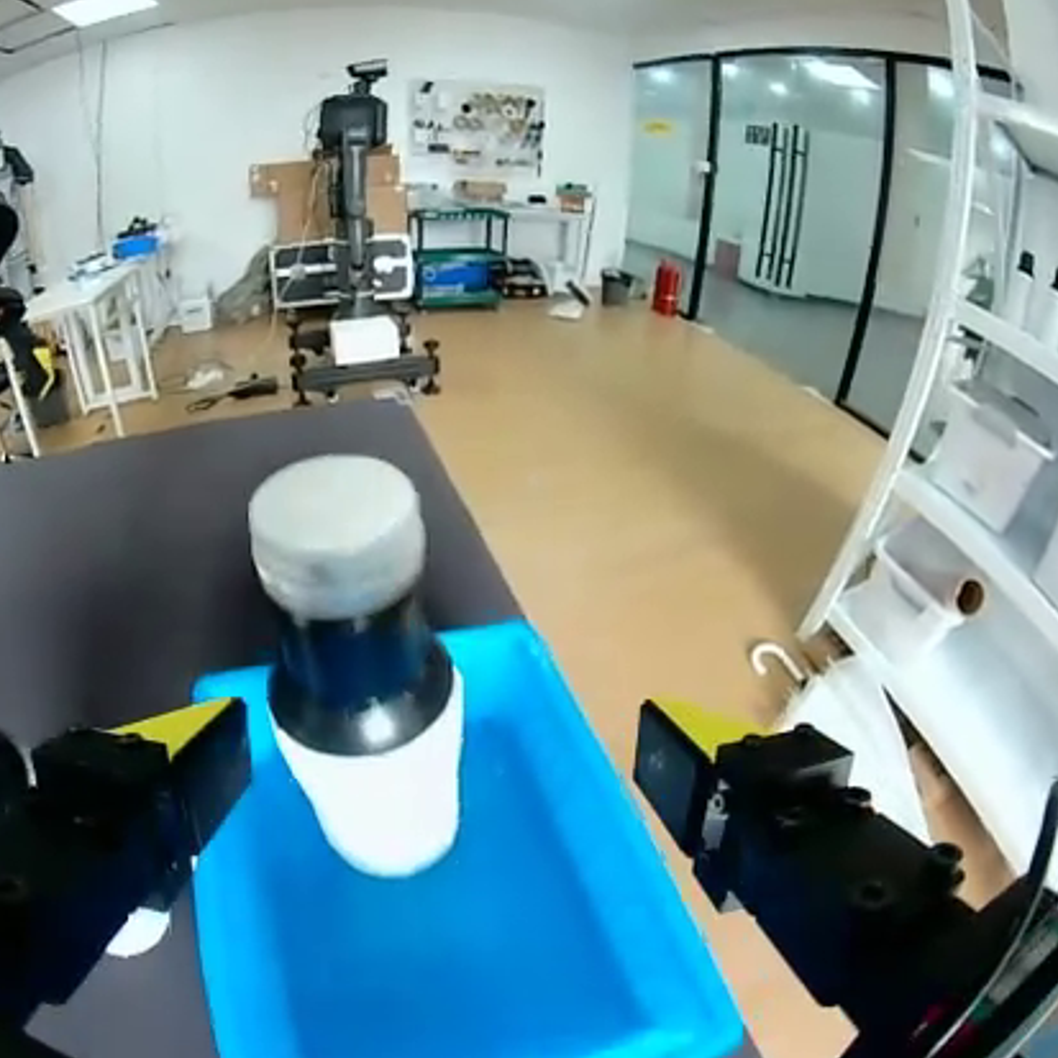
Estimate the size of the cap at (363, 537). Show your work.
Real size ≈ 3.8 cm
Edge pixels: (252, 537), (423, 537)
Apparent size = 423 - 252 = 171 px
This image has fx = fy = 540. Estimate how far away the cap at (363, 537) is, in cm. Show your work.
Distance = focal length * real size / apparent size = 540 * 3.8 / 171 = 12.0 cm
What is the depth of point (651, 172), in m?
3.79
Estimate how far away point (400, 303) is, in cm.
356.6
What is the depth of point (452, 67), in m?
3.12
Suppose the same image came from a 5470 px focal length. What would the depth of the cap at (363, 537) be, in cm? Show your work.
Distance = focal length * real size / apparent size = 5470 * 3.8 / 171 = 121.6 cm
